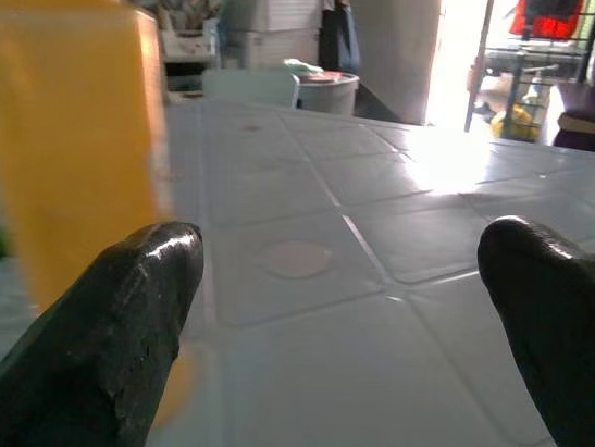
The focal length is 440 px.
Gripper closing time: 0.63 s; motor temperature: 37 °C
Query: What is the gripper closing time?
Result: The gripper closing time is 0.63 s.
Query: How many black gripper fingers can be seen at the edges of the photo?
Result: Two
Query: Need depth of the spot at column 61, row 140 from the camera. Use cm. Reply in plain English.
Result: The spot at column 61, row 140 lies at roughly 11.8 centimetres from the camera.
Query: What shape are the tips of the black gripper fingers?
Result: Rounded
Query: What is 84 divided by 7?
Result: 12
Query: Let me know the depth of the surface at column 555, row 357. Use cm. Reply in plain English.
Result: The image puts the surface at column 555, row 357 at a depth of 7.5 centimetres.
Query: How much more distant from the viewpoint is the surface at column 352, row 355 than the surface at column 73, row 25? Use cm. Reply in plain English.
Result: The surface at column 352, row 355 is farther from the camera than the surface at column 73, row 25 by 9.6 centimetres.
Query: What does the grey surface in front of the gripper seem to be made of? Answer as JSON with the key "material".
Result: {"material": "tile"}
